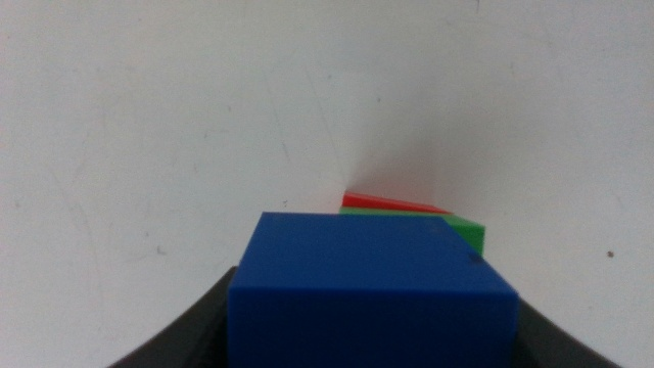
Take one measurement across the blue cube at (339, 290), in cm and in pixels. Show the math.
Real size ≈ 5.6 cm
Edge pixels: (229, 290), (514, 290)
Size in pixels = 514 - 229 = 285 px
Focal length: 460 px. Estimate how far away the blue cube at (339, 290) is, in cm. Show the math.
Distance from the camera = focal length × real size / size in pixels = 460 × 5.6 / 285 = 9.0 cm
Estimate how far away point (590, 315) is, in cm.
24.6
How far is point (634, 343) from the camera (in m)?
0.246
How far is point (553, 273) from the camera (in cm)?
24.7
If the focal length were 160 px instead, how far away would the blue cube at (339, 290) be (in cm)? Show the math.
Distance from the camera = focal length × real size / size in pixels = 160 × 5.6 / 285 = 3.1 cm
